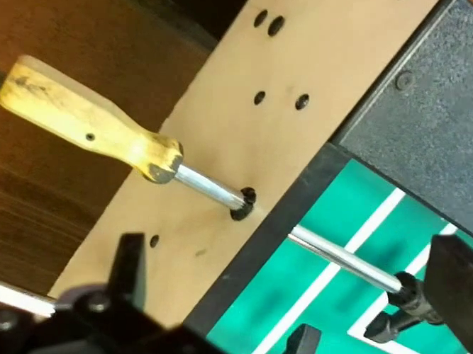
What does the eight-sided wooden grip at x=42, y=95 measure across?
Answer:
Approximately 3.6 centimetres.
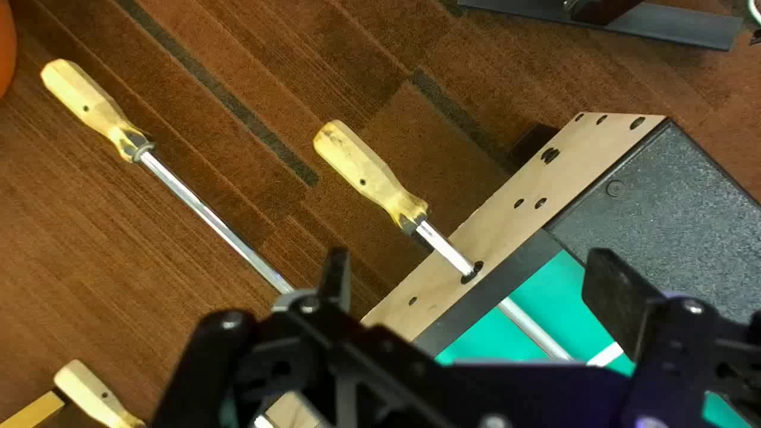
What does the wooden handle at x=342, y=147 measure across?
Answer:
Approximately 3.6 centimetres.
